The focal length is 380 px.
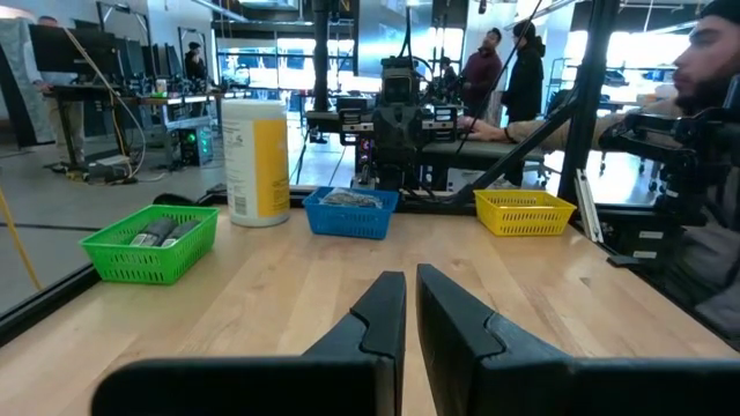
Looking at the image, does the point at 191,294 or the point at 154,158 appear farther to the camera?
the point at 154,158

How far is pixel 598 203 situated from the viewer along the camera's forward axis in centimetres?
76.6

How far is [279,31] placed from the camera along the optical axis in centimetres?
389.9

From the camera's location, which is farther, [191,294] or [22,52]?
[22,52]

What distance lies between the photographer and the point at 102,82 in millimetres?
3323

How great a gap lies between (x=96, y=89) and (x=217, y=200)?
11.489ft

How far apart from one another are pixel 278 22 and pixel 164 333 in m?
4.20

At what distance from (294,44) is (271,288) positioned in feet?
13.04

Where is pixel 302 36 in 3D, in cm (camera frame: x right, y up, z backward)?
(-73.7, 183.0, -386.9)

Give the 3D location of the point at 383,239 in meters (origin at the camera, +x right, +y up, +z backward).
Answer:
(0.016, -0.044, -0.604)

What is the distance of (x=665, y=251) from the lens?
734 millimetres

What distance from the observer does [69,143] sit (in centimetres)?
336.8

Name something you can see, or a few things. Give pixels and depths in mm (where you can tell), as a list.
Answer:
- yellow bottle (256, 162): 600 mm
- green basket (152, 245)

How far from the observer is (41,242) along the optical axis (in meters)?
2.28

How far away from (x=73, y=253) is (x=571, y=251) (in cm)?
261.6

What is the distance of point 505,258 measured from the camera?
55.4 centimetres

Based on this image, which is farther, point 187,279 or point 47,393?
point 187,279

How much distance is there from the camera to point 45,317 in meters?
0.39
